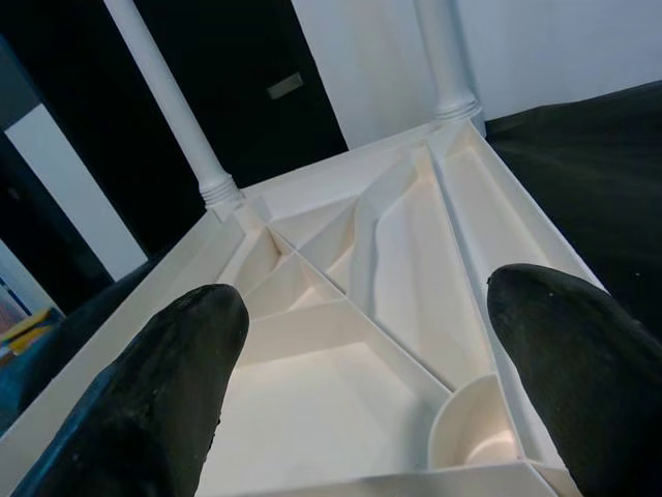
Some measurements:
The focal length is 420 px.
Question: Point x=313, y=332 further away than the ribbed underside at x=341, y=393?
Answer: yep

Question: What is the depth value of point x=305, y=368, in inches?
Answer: 9.1 inches

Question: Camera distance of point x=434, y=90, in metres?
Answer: 0.478 metres

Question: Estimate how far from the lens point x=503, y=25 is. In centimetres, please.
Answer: 43.3 centimetres

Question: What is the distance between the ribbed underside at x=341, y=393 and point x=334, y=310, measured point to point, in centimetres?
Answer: 5.4 centimetres

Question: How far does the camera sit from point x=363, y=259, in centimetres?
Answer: 30.6 centimetres

